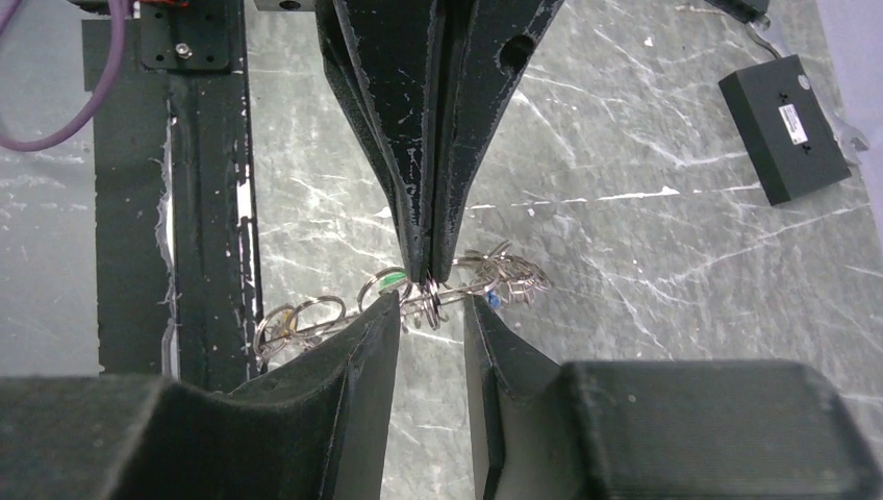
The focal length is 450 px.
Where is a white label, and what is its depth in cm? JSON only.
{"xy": [789, 111], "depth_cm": 51.4}
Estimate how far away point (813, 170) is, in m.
0.51
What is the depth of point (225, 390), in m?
0.36
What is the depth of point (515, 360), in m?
0.09
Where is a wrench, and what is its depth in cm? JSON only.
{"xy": [764, 28], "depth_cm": 55.4}
